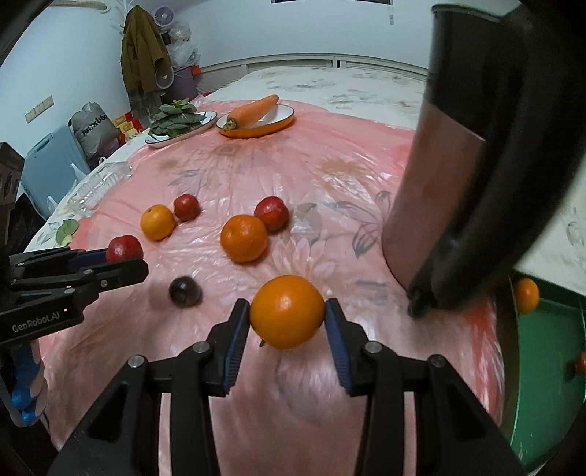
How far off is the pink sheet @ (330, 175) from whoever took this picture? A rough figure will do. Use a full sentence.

Relative to the camera, the pink sheet @ (330, 175) sits at a depth of 28 centimeters.

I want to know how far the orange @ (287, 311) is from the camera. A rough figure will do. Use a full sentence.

The camera depth at the orange @ (287, 311) is 10 centimeters.

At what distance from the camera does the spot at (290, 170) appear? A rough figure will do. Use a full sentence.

Looking through the camera, the spot at (290, 170) is about 29 centimeters away.

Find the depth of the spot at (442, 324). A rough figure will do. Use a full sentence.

The depth of the spot at (442, 324) is 16 centimeters.

